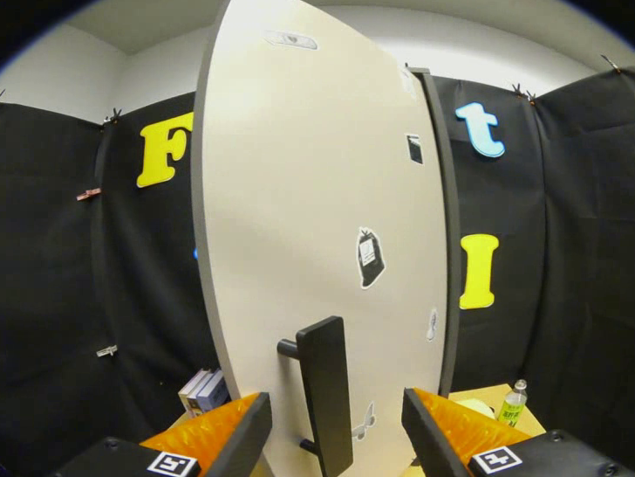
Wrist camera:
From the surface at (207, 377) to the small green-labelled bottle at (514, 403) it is 76.4cm.
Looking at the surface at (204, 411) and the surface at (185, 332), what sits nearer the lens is the surface at (204, 411).
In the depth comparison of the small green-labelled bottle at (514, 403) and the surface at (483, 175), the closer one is the small green-labelled bottle at (514, 403).
